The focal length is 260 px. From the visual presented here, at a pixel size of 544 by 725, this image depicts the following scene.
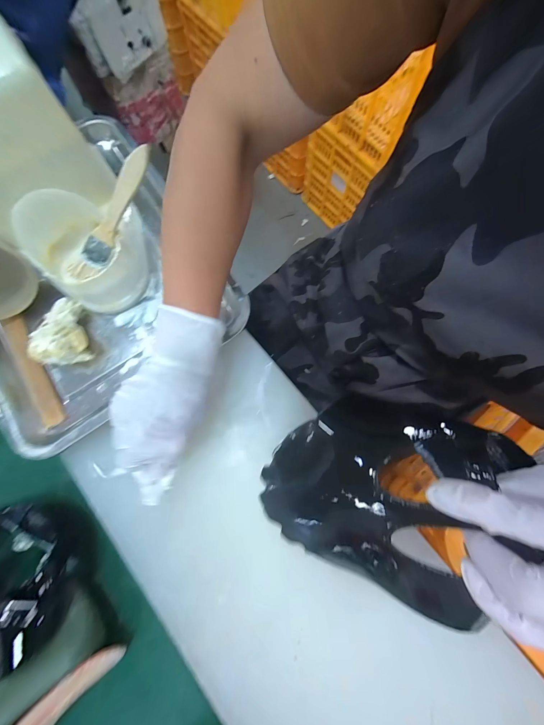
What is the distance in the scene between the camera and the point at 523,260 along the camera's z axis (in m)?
0.15

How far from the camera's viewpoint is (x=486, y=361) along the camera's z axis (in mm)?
212

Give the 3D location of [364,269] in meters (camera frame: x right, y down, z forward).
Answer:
(0.095, -0.096, 0.270)

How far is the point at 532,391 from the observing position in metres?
0.20

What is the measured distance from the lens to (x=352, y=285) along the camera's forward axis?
34.1cm

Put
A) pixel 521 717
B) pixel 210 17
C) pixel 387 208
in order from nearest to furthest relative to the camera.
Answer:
pixel 387 208
pixel 521 717
pixel 210 17

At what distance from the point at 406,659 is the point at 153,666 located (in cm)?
29.5

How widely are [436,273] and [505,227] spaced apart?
5.1 cm

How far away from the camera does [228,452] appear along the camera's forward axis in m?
0.29

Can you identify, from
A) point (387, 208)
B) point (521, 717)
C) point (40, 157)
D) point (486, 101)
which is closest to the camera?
point (486, 101)

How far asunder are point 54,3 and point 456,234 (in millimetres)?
1122

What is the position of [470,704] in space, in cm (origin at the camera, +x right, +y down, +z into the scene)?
(21.5, 37.0, 28.4)

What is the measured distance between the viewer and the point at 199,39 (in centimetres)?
119.6

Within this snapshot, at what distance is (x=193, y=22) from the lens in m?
1.16

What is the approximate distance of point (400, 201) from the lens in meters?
0.20

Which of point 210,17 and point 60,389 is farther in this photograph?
point 210,17

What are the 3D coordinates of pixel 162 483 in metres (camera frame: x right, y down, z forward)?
(-0.112, 0.124, 0.269)

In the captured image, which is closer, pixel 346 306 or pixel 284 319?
pixel 346 306

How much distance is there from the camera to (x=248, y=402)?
299 mm

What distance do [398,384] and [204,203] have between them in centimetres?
30.2

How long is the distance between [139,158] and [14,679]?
1.631ft

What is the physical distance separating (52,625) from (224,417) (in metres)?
0.26

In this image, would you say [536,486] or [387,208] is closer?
[536,486]
